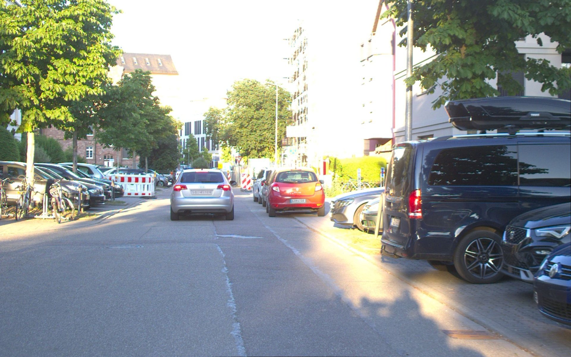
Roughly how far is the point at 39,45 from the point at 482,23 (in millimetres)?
13009

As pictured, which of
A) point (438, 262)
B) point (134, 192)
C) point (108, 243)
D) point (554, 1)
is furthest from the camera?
point (134, 192)

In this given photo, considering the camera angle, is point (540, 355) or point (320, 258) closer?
point (540, 355)

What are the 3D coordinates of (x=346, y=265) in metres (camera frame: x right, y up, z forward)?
(1.03, -1.46, 16.57)

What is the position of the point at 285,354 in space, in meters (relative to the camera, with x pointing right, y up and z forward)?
(0.02, -1.49, 8.47)

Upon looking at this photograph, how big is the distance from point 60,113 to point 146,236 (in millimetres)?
7822

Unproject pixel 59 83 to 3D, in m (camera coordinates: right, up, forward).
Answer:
(-6.13, 2.48, 27.83)

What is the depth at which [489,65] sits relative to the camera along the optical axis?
18.7 metres

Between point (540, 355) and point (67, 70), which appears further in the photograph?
point (67, 70)

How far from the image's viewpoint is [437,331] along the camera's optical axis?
9.97 m

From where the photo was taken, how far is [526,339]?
369 inches

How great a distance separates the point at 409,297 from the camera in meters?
12.6

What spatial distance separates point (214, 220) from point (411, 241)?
52.9 ft

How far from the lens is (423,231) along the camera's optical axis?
42.4 ft

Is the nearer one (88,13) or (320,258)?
(320,258)

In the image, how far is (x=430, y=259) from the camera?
12977 millimetres

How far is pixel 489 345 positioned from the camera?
924cm

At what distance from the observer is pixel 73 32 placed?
26.8 m

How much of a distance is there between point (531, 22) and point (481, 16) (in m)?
1.02

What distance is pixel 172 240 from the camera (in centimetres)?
2099

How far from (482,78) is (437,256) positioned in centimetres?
629

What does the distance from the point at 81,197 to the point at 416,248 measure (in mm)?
19334

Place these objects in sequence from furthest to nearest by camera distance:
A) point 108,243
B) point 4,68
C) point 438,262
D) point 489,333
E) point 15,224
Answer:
point 4,68 > point 15,224 > point 108,243 > point 438,262 > point 489,333
